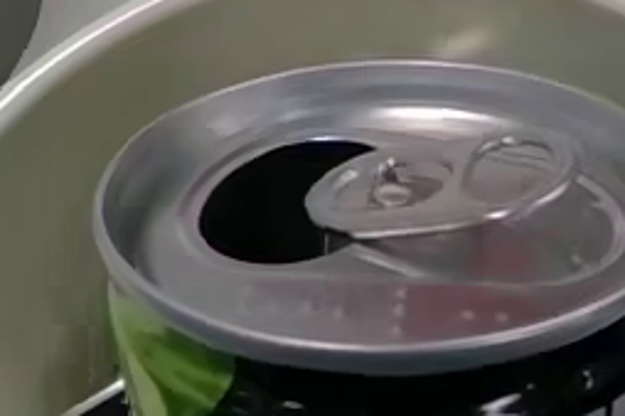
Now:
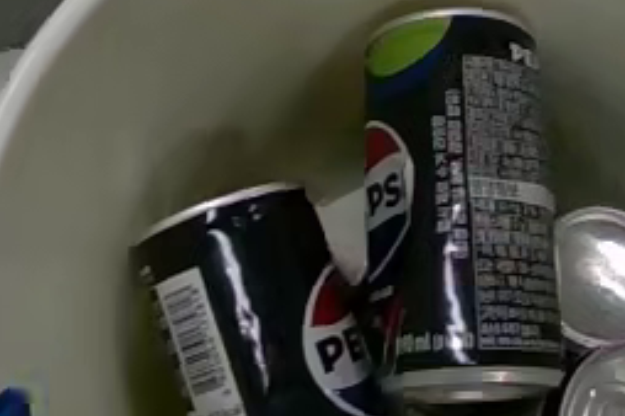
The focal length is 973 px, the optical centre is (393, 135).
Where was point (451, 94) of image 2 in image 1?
moved
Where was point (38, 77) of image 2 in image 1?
out of view
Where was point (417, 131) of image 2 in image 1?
moved
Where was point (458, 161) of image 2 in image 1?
moved
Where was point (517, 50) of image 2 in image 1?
moved
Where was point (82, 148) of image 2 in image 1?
out of view
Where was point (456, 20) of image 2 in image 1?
moved
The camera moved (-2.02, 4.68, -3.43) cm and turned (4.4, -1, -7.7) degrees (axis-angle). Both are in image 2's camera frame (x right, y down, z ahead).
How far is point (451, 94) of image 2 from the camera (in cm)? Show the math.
In image 1: it moved, so can't triangulate
Depth by eye ≈ 26.2 cm
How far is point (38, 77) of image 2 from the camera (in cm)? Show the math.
In image 1: out of view, so can't triangulate
Depth by eye ≈ 20.6 cm
